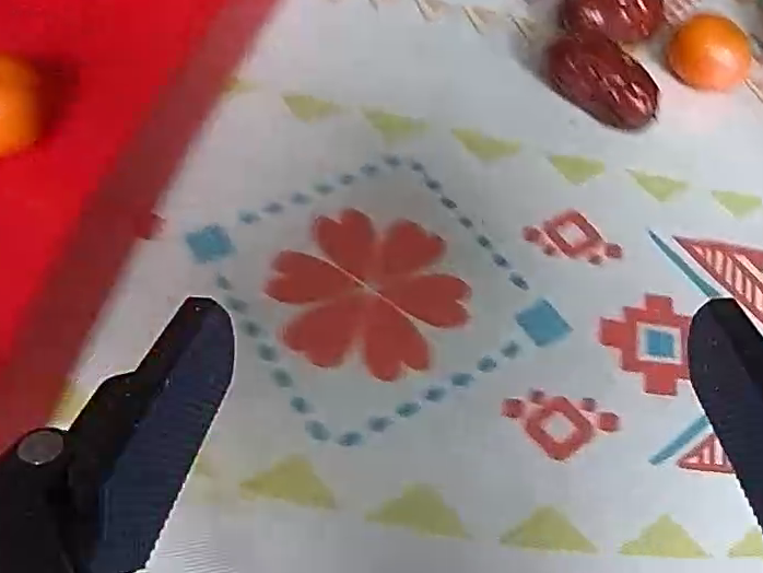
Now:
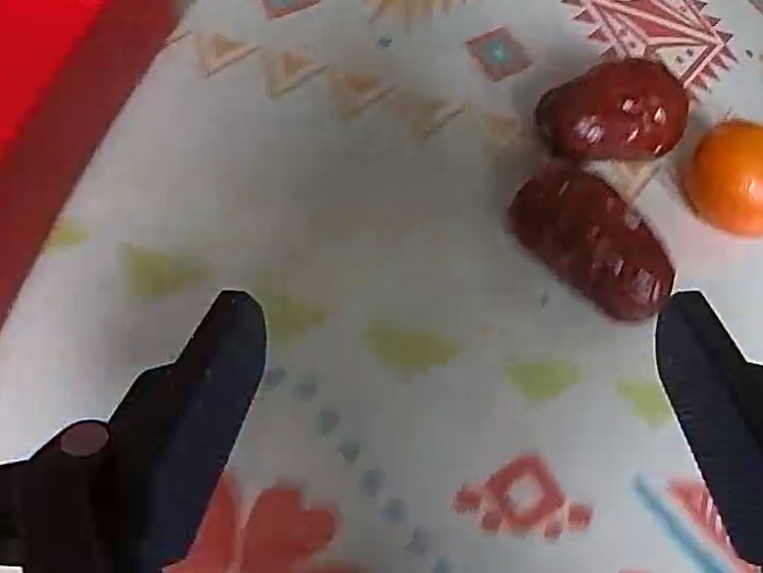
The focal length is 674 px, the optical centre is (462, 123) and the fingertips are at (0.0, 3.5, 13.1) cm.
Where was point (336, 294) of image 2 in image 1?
[430, 115]
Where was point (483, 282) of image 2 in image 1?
[530, 110]
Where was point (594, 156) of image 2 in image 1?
[600, 36]
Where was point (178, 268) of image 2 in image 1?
[322, 104]
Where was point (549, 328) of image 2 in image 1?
[578, 138]
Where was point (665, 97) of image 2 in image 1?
out of view
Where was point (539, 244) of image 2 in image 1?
[566, 89]
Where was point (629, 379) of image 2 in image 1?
[638, 171]
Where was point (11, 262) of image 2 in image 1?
[199, 106]
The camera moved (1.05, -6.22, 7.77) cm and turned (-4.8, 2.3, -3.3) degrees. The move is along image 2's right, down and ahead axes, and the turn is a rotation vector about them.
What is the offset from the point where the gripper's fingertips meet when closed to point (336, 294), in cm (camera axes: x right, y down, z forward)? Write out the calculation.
Same point in image 1: (430, 115)
Lens distortion: small
With the camera's turn undone = (430, 115) rotated by (4.8, -2.3, 3.3) degrees = (405, 56)
Disparity in y = 56 - 294 = -238 px
Pixels from centre = 56 - 123 = -67 px
Depth = (focal length * move down - pixels from centre * move ahead) / disparity = (674 * (-6.22) - (-67) * 7.77) / (-238) = (-4192.28 - (-520.59)) / (-238) = -3671.69 / (-238) = 15.4 cm
Right of the camera ≈ -3.0 cm
Down from the camera ≈ 4.1 cm
From the fingertips = (right, down, depth) - fingertips = (-3.0, 4.1, 15.4) - (0.0, 3.5, 13.1) = (-3.0, 0.6, 2.3) cm
Would the fingertips close on that exact spot? no
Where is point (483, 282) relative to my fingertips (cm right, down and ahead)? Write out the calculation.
Same point in image 1: (530, 110)
Lens distortion: small
With the camera's turn undone = (530, 110) rotated by (4.8, -2.3, 3.3) degrees = (505, 57)
Disparity in y = 57 - 282 = -225 px
Pixels from centre = 57 - 123 = -66 px
Depth = (focal length * move down - pixels from centre * move ahead) / disparity = (674 * (-6.22) - (-66) * 7.77) / (-225) = (-4192.28 - (-512.82)) / (-225) = -3679.46 / (-225) = 16.4 cm
Right of the camera = (x - centre x) * depth / focal length = (483 - 462) * 16.4 / 674 = 0.5 cm
Down from the camera = (y - centre y) * depth / focal length = (282 - 123) * 16.4 / 674 = 3.9 cm
From the fingertips = (right, down, depth) - fingertips = (0.5, 3.9, 16.4) - (0.0, 3.5, 13.1) = (0.5, 0.4, 3.3) cm
Would the fingertips close on that exact spot? no
